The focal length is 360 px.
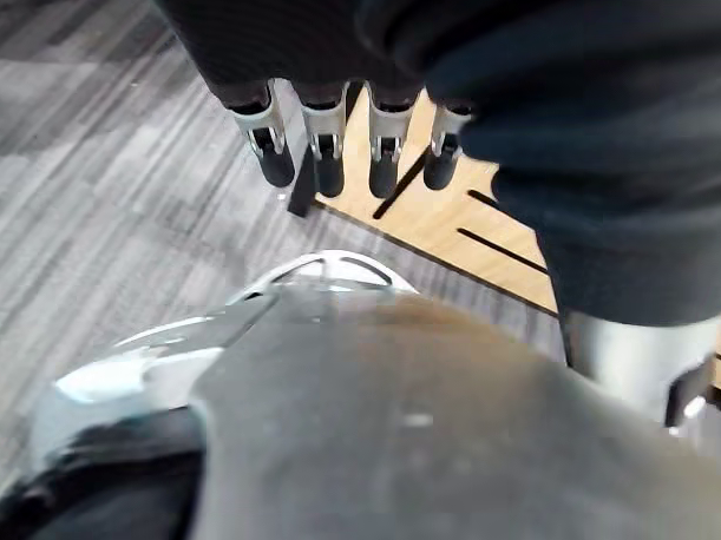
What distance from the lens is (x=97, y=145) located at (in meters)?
0.597

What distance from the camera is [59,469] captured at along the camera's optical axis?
3.33 inches

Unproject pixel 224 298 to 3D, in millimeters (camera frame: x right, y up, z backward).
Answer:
(-216, -46, -573)

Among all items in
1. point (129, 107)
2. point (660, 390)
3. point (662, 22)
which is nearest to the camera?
point (662, 22)

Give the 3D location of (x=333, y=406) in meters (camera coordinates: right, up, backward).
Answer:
(-0.007, -0.035, -0.091)

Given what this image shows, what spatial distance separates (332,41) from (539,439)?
0.310 feet

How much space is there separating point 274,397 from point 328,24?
0.088 meters

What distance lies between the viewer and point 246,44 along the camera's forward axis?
0.246ft

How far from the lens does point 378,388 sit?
0.094m

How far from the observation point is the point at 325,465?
0.242ft

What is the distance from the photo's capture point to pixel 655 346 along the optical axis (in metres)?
0.090

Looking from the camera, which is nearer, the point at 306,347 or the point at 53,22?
the point at 306,347

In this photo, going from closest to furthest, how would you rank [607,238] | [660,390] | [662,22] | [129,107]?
[662,22] < [607,238] < [660,390] < [129,107]

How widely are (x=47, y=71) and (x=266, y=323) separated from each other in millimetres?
769

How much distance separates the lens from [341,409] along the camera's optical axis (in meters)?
0.089

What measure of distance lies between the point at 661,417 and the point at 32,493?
16.7cm

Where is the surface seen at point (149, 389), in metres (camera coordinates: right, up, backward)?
(-0.069, -0.039, -0.118)

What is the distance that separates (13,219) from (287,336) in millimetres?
620

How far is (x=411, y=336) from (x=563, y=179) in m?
0.065

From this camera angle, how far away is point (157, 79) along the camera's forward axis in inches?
26.46

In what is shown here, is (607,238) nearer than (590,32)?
No

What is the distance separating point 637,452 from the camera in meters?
0.076

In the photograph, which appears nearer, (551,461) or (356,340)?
(551,461)
